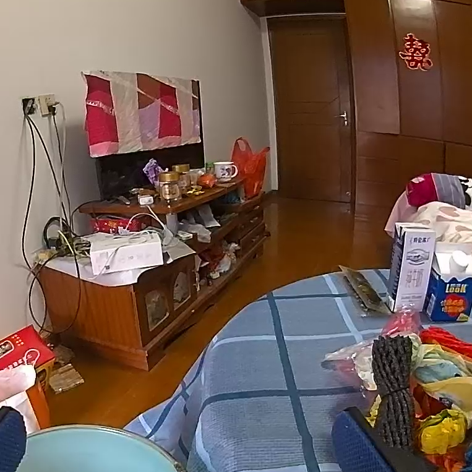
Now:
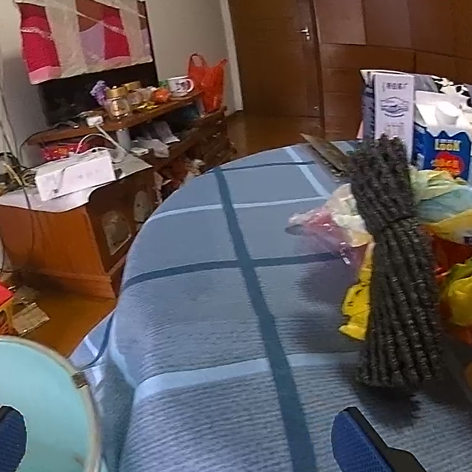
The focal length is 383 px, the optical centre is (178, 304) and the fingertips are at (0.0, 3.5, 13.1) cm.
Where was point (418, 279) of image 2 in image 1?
[402, 429]
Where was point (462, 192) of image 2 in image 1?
[445, 364]
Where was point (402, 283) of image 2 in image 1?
[392, 431]
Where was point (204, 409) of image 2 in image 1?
out of view
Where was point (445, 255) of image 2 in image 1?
[428, 404]
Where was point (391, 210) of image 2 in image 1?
[393, 384]
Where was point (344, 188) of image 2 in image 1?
[367, 349]
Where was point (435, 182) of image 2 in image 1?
[429, 355]
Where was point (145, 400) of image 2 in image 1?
out of view
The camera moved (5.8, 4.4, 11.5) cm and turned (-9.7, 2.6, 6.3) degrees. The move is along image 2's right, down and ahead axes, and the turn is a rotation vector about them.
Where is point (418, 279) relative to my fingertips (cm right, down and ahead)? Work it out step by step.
Match in image 1: (402, 429)
Lens distortion: too large to triangulate
Depth by eye: about 15.0 cm
Right of the camera: about 11.0 cm
Down from the camera: about -1.2 cm
Offset = (right, down, depth) - fingertips = (11.0, -1.2, 15.0) - (0.0, 3.5, 13.1) = (11.0, -4.7, 1.9) cm
Would closing now pinch that exact spot? no
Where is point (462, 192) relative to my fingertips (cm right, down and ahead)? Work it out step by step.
Match in image 1: (445, 364)
Lens distortion: too large to triangulate
Depth by eye: about 16.3 cm
Right of the camera: about 15.8 cm
Down from the camera: about -6.3 cm
Offset = (right, down, depth) - fingertips = (15.8, -6.3, 16.3) - (0.0, 3.5, 13.1) = (15.8, -9.8, 3.2) cm
Would closing now pinch that exact spot? no
